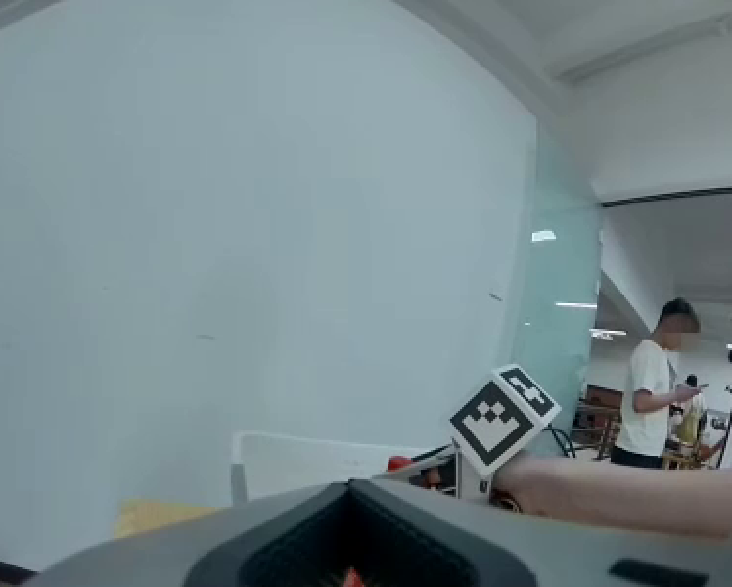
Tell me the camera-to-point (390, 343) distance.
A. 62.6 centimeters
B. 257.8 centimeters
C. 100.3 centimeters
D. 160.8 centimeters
C. 100.3 centimeters
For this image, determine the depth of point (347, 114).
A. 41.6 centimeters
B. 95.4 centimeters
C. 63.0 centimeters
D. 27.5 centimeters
B. 95.4 centimeters
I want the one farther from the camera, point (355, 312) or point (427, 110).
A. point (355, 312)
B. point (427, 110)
B. point (427, 110)
